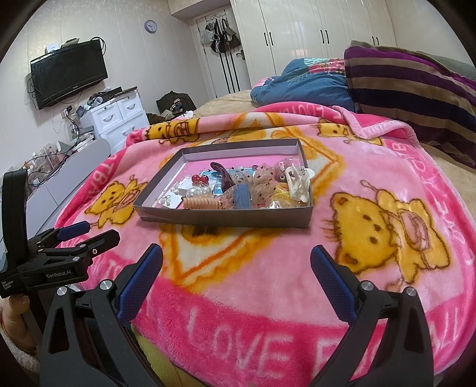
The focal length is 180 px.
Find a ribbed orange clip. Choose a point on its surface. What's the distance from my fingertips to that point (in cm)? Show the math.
Where the fingertips would meet: at (238, 246), depth ≈ 12.9 cm
Ribbed orange clip: at (201, 204), depth ≈ 26.8 cm
Forward = object depth − fingertip depth = 26.8 − 12.9 = 13.9 cm
Right of the fingertips ≈ -5.4 cm
Down from the fingertips ≈ -2.5 cm
Total distance = √(forward² + right² + down²) = √(13.9² + (-5.4)² + (-2.5)²) = 15.1 cm
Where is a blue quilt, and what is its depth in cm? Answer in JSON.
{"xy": [300, 86], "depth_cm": 55.6}
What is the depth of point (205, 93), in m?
3.032
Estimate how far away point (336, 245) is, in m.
0.204
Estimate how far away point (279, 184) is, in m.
0.302
